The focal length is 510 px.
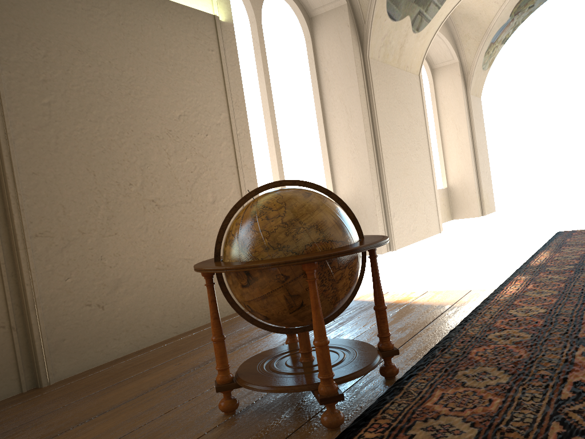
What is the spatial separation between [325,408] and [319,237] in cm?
107

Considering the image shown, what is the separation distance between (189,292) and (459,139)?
44.7 ft

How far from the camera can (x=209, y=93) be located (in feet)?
21.8

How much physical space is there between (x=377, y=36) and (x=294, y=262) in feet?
31.0

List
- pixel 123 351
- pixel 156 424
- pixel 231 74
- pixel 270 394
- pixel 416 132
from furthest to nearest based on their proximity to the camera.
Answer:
pixel 416 132 > pixel 231 74 > pixel 123 351 > pixel 270 394 > pixel 156 424

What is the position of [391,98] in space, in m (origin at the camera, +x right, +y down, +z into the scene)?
(2.28, -3.01, 11.63)

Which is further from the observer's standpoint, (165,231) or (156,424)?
(165,231)

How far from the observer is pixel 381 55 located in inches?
445

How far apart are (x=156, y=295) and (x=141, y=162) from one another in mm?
1488

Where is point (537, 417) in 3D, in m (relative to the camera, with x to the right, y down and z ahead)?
(1.24, 0.95, 2.56)

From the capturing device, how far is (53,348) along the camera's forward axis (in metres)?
4.61

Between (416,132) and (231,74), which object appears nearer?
(231,74)

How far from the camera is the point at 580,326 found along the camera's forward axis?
153 inches

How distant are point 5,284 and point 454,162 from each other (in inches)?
610

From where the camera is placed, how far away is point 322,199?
10.4 ft

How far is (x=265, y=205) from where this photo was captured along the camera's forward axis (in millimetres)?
3074

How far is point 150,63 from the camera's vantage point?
19.3 ft

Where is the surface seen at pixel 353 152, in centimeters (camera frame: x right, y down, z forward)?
(130, -163, 1074)

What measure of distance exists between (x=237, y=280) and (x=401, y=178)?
917cm

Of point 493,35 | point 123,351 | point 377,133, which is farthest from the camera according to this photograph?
point 493,35

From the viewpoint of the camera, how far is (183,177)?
612 cm

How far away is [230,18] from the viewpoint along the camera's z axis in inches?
287
